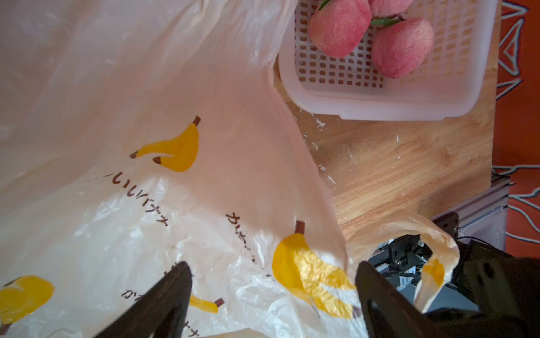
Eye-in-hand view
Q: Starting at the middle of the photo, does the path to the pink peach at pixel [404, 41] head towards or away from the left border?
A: away from
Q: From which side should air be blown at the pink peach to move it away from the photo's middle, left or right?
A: left
